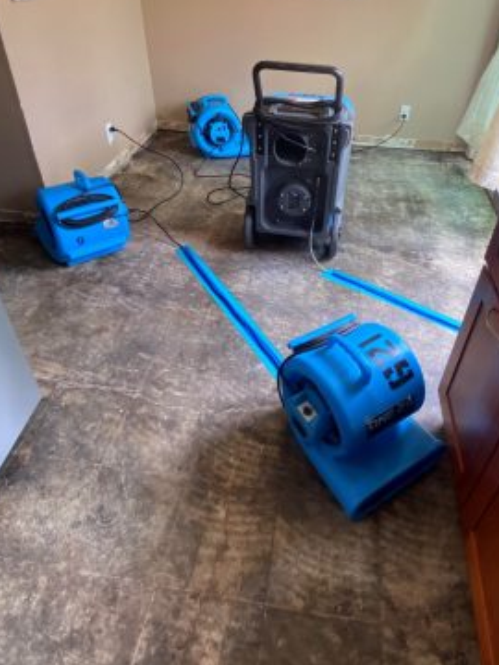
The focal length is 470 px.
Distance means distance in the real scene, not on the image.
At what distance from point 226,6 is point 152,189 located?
141cm

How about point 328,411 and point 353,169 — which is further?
point 353,169

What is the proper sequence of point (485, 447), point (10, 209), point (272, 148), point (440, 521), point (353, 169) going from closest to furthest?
point (485, 447) < point (440, 521) < point (272, 148) < point (10, 209) < point (353, 169)

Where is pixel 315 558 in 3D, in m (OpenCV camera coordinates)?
(0.18, 0.59, 1.38)

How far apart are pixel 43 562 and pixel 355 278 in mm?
1625

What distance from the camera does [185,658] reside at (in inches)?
49.1

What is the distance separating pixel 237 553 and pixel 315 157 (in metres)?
1.58

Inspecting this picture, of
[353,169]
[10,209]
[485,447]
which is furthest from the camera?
[353,169]

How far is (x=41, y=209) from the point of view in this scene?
2.26m

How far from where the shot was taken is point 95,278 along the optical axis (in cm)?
227

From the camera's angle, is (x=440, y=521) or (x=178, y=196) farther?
(x=178, y=196)

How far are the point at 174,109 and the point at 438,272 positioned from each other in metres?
2.48

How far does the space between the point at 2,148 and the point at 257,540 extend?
215cm

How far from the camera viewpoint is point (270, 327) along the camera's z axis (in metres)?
2.03

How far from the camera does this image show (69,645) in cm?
127

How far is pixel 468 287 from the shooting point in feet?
7.20

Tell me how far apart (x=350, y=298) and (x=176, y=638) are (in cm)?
140

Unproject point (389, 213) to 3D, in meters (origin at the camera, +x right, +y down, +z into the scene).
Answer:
(0.85, -0.73, 2.70)

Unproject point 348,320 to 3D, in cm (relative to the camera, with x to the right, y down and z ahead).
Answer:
(35, -6, 164)

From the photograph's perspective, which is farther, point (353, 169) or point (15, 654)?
point (353, 169)

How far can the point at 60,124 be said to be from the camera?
2.45 metres

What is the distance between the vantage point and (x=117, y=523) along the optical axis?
4.82 ft

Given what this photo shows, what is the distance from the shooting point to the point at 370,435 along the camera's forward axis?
53.2 inches
